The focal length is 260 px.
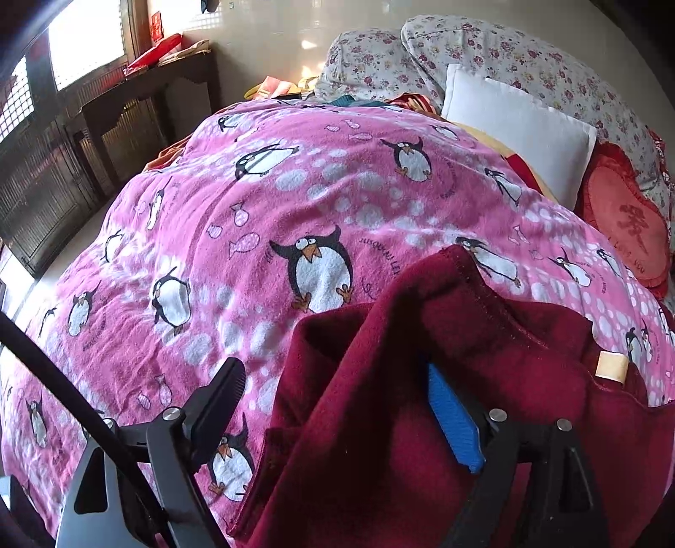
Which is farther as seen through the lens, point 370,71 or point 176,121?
point 176,121

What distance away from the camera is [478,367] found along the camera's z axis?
0.106 meters

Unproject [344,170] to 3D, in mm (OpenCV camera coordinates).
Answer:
(9, -88, 176)

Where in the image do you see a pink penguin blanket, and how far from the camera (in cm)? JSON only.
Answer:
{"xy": [262, 218], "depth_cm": 15.3}

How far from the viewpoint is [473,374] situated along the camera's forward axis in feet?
0.346

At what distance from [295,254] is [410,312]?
0.069 metres

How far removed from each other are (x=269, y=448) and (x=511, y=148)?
0.598 meters

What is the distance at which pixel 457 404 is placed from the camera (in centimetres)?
7.6

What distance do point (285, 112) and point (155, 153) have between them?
2232 millimetres

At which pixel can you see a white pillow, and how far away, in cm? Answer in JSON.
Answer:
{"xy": [519, 134], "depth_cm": 36.0}

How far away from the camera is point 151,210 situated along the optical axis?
20.8cm

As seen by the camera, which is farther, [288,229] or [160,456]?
[288,229]

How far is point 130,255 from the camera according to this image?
0.199 meters

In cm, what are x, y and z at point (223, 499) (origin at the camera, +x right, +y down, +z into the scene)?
(-6.8, 13.1, 11.1)

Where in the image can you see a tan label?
[612,366]

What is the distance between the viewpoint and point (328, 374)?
0.345ft

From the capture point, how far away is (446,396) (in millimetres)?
84

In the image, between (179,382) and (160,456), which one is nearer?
(160,456)

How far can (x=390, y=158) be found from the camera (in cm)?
19.0

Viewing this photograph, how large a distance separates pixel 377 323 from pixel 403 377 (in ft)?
0.088
